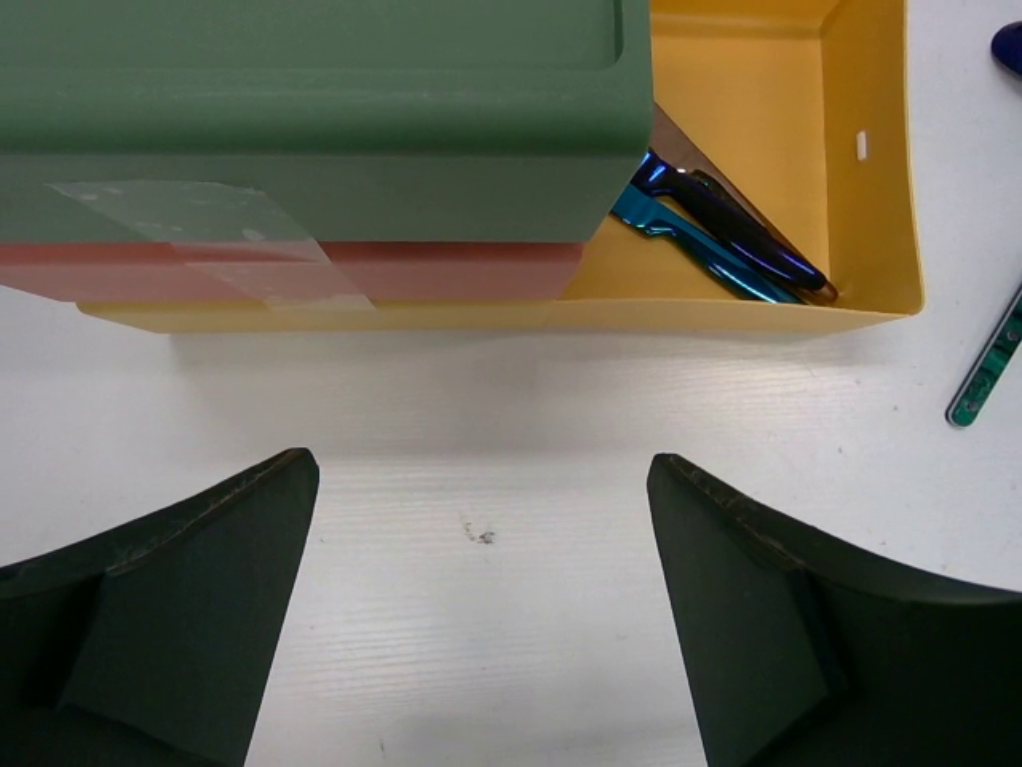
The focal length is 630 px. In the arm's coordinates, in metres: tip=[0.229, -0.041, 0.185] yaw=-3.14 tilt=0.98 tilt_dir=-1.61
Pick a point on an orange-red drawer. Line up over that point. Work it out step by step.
Orange-red drawer: pixel (320, 272)
Where the gripper would land: (475, 459)
Offset right in the picture ≈ -0.051 m
Offset up in the picture ≈ 0.060 m
Picture right, in the arm's axes = (cos(yaw), sin(yaw)) = (cos(-3.14), sin(-3.14)) = (-1.000, -0.002)
Picture up, in the arm's axes = (-sin(yaw), cos(yaw)) = (0.002, -1.000)
Move = offset right · picture right + offset up · picture up = -0.051 · (-1.000, -0.002) + 0.060 · (0.002, -1.000) = (0.051, -0.060) m
Target = tip + move = (0.229, -0.041) + (0.051, -0.060) = (0.280, -0.101) m
Distance to move = √(0.051² + (-0.060)²) = 0.079 m
Already lined up (within 0.02 m)? 0.079 ≥ 0.02, so no
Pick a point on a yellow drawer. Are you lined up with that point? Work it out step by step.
Yellow drawer: pixel (871, 192)
Where the gripper would land: (475, 459)
Offset right in the picture ≈ 0.193 m
Offset up in the picture ≈ 0.131 m
Picture right, in the arm's axes = (cos(yaw), sin(yaw)) = (cos(-3.14), sin(-3.14)) = (-1.000, -0.002)
Picture up, in the arm's axes = (-sin(yaw), cos(yaw)) = (0.002, -1.000)
Move = offset right · picture right + offset up · picture up = 0.193 · (-1.000, -0.002) + 0.131 · (0.002, -1.000) = (-0.193, -0.131) m
Target = tip + move = (0.229, -0.041) + (-0.193, -0.131) = (0.036, -0.172) m
Distance to move = √((-0.193)² + (-0.131)²) = 0.233 m
Lined up (within 0.02 m)? 0.233 ≥ 0.02, so no
